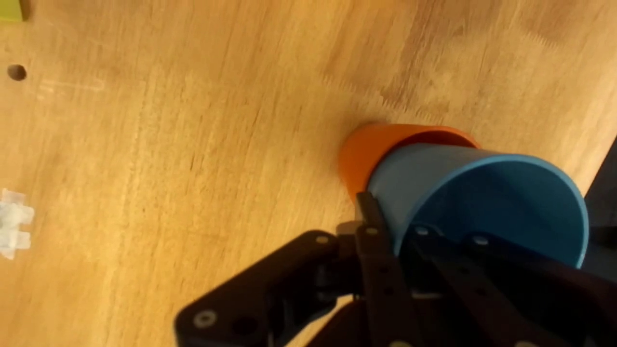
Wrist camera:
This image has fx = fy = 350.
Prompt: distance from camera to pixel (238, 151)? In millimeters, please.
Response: 249 mm

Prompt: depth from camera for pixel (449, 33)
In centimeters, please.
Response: 25.5 cm

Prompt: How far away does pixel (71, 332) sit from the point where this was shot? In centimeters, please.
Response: 26.3 cm

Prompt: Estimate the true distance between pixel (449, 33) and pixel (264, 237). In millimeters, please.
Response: 203 mm

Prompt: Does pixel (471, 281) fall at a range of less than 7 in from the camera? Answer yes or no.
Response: yes

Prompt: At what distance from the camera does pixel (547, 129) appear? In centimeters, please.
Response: 29.5 cm

